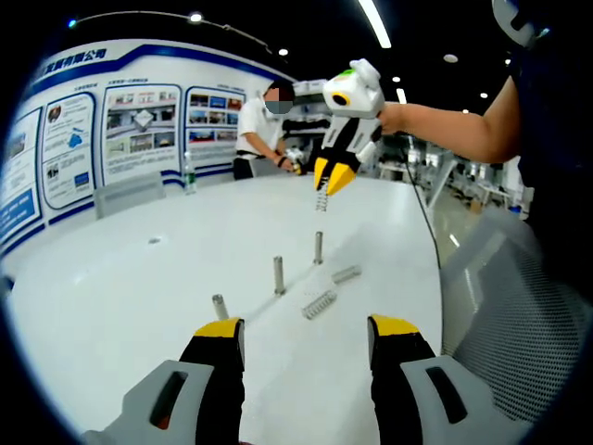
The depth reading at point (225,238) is forty-two centimetres.
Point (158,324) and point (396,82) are five hundred twenty-five centimetres apart.
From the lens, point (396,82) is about three hundred twenty-seven centimetres away.
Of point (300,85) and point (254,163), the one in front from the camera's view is point (254,163).
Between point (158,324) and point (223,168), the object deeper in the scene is point (223,168).
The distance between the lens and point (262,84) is two hundred thirty-seven centimetres.
